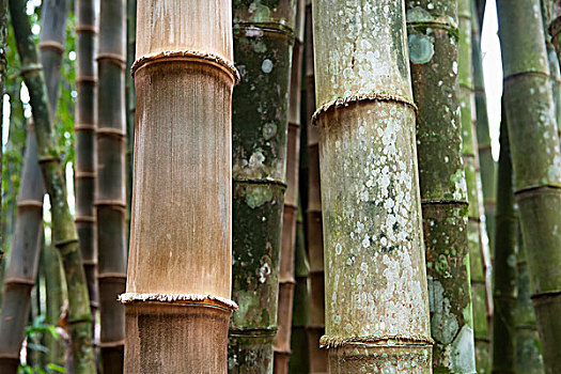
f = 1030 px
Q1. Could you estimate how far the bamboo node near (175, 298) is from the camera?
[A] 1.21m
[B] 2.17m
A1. [A] 1.21m

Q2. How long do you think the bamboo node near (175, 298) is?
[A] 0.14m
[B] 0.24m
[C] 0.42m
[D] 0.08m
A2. [A] 0.14m

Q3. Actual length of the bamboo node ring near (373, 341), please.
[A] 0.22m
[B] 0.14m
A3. [B] 0.14m

